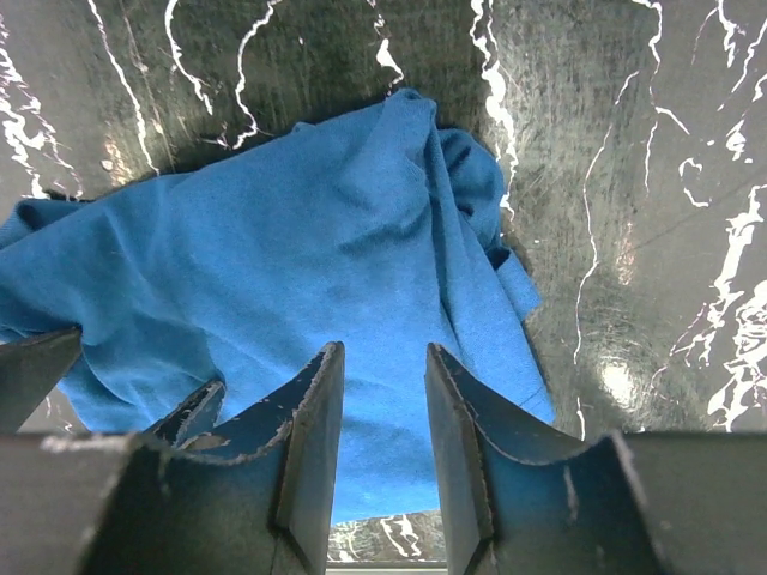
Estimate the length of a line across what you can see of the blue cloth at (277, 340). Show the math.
True size ≈ 21.7 cm
Edges: (71, 400), (522, 269)
Size in the image = √((522 − 71)² + (400 − 269)²) = 470 px
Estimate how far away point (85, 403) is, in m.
0.224
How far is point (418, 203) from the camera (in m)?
0.162
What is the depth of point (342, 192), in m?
0.164
